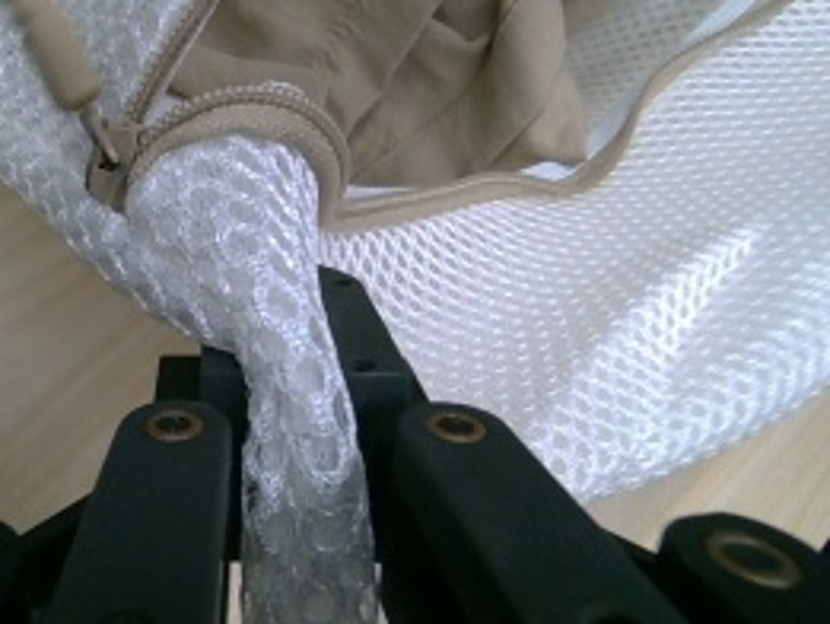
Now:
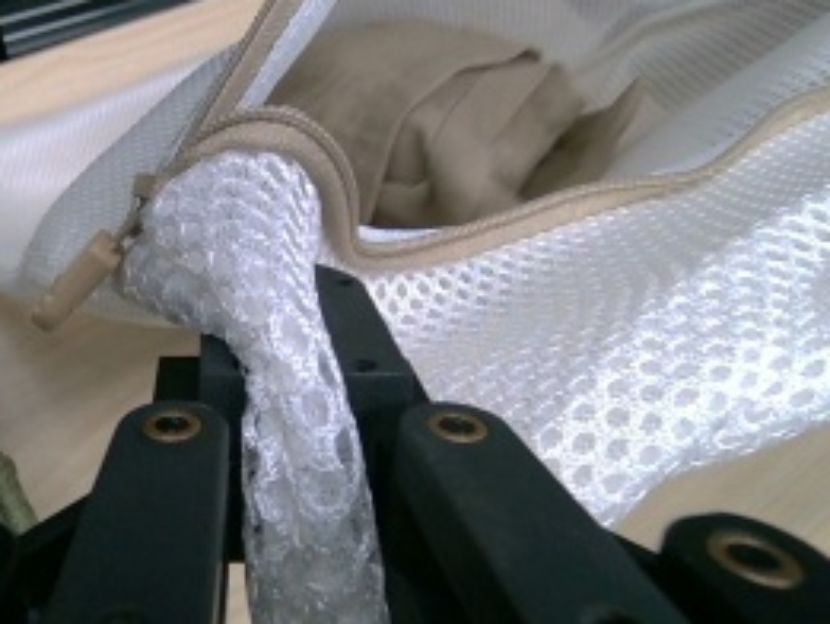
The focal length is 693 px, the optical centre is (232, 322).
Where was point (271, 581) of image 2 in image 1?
moved
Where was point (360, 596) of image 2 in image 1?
moved
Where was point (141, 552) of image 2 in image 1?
on the gripper
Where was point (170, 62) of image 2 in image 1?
out of view
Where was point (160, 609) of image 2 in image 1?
on the gripper
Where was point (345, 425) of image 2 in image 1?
moved
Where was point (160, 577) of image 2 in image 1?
on the gripper
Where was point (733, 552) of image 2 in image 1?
on the gripper
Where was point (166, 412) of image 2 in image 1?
on the gripper
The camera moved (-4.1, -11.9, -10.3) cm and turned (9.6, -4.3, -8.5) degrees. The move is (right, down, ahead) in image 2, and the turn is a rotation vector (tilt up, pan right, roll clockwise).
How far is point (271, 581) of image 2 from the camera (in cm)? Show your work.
Same point in image 1: it moved, so can't triangulate
Estimated depth ≈ 8.0 cm
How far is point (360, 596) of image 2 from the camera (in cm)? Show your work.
Same point in image 1: it moved, so can't triangulate
Estimated depth ≈ 7.7 cm
